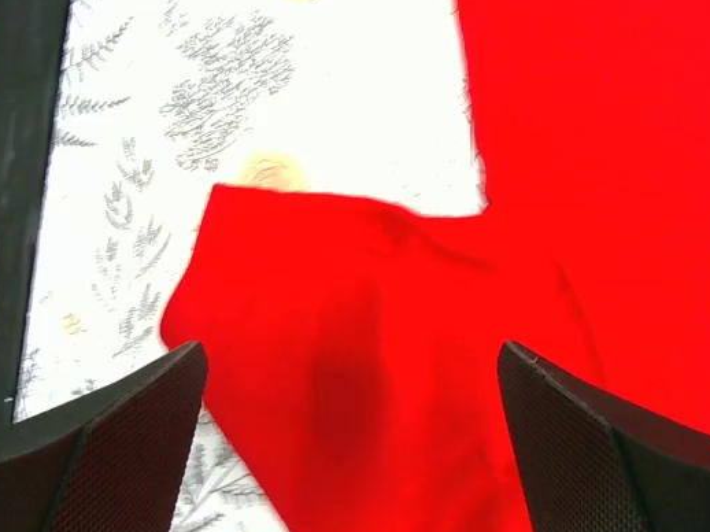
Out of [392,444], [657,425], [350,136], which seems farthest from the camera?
[350,136]

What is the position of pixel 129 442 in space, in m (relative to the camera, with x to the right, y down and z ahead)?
(-0.043, 0.033, 0.100)

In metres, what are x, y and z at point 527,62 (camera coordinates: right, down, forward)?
(0.078, -0.092, 0.245)

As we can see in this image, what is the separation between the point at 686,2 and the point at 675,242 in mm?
109

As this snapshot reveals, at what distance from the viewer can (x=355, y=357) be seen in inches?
9.14

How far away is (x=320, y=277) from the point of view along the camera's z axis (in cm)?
23.8

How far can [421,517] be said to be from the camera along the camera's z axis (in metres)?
0.221

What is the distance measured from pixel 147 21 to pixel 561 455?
0.267 m

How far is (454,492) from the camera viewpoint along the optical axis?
222mm

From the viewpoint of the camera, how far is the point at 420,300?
0.233m

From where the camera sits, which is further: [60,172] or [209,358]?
[60,172]

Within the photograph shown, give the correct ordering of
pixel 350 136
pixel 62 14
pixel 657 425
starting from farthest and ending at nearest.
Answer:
pixel 62 14, pixel 350 136, pixel 657 425

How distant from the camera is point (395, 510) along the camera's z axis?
22.2cm

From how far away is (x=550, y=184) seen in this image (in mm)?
236

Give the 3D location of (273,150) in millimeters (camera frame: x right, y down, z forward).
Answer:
(-38, -53, 251)

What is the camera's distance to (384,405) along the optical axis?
22.9cm

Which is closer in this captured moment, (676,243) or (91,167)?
(676,243)

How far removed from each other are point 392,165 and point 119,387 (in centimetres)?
16.7

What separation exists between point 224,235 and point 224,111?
6.0 centimetres

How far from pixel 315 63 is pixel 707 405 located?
0.226m

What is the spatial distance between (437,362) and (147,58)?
0.655 ft

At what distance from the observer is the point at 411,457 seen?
0.225 metres

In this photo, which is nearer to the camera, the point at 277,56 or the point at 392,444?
the point at 392,444
